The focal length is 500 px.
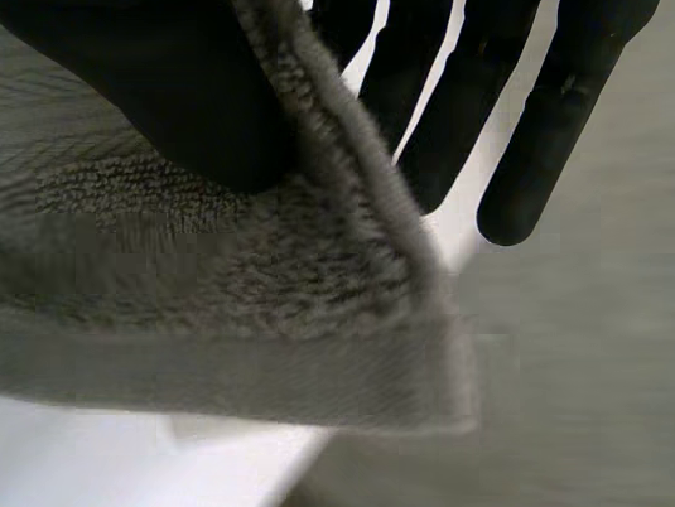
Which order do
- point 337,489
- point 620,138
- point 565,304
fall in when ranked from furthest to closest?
1. point 337,489
2. point 565,304
3. point 620,138

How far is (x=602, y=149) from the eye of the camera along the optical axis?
56.4 cm

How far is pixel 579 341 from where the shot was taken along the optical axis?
692mm

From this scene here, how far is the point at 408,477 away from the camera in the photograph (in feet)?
3.45

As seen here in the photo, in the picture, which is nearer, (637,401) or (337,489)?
(637,401)

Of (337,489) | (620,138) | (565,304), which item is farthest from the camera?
(337,489)

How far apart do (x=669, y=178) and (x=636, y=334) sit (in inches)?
8.59

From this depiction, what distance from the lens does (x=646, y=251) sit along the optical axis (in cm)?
58.8

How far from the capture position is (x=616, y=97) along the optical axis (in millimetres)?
531

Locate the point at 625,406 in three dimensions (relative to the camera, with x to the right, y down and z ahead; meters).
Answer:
(0.409, 0.218, 0.698)

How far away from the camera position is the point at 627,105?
0.53 metres

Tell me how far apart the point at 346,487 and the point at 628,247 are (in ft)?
2.94

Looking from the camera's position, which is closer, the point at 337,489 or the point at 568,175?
the point at 568,175

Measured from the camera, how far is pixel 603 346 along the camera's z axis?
67.6 centimetres

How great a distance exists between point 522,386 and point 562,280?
8.20 inches

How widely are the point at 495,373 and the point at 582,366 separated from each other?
0.14 meters

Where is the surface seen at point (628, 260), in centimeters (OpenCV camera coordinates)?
(36.2, 0.9, 60.4)

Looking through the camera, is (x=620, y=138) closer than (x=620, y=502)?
Yes

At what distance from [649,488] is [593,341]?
261 millimetres

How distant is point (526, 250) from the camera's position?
0.68 m

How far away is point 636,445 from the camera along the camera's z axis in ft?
2.35

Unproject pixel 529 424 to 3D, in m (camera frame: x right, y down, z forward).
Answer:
(0.313, 0.278, 0.810)

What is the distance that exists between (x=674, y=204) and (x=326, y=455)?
930mm
